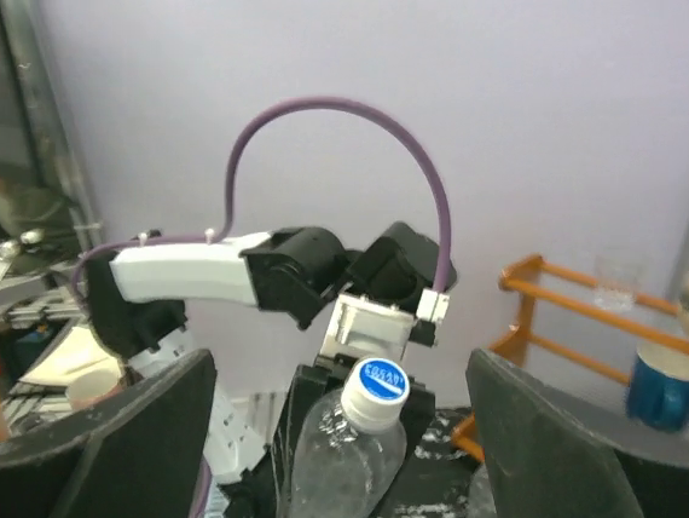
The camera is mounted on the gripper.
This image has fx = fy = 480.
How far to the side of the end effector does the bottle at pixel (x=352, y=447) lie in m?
right 0.006 m

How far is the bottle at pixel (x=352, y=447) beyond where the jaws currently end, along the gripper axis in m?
0.015 m

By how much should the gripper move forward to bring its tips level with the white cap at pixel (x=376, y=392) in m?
0.028 m

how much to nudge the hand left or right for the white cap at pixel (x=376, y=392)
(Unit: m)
right 0.017 m

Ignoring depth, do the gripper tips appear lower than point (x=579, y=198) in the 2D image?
yes

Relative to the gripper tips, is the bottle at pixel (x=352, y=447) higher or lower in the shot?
lower

